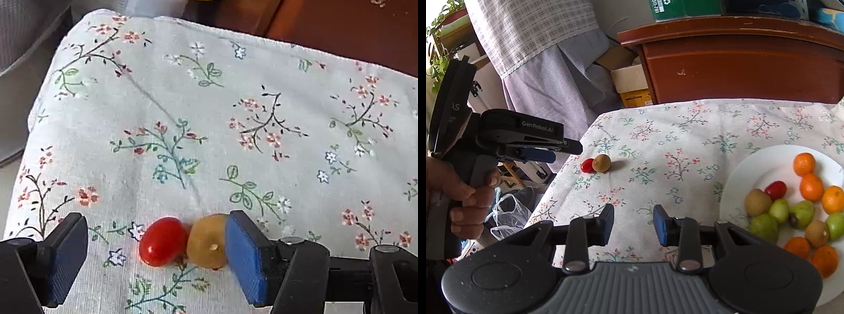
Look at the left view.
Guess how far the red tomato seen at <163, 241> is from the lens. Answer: 20.0 cm.
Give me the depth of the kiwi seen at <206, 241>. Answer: 20.0 cm.
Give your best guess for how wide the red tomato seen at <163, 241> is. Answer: 2.2 cm.
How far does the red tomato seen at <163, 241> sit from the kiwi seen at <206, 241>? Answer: 2.1 cm.
